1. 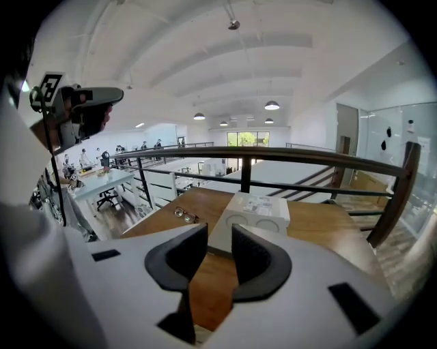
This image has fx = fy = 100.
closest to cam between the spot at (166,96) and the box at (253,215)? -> the box at (253,215)
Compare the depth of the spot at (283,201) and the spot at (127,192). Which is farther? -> the spot at (127,192)
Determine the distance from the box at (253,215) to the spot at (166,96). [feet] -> 19.8 ft
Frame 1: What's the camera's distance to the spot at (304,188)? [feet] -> 1.7 ft
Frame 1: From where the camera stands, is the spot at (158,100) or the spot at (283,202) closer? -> the spot at (283,202)
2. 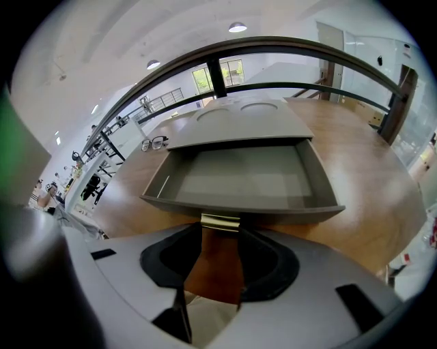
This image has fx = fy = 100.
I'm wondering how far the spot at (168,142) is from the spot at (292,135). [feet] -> 1.1 ft
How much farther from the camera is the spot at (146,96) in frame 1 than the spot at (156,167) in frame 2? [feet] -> 10.3 ft
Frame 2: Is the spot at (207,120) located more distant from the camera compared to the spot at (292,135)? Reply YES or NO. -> YES
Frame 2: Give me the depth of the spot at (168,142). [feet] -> 1.0 ft
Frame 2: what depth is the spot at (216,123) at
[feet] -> 0.6 ft
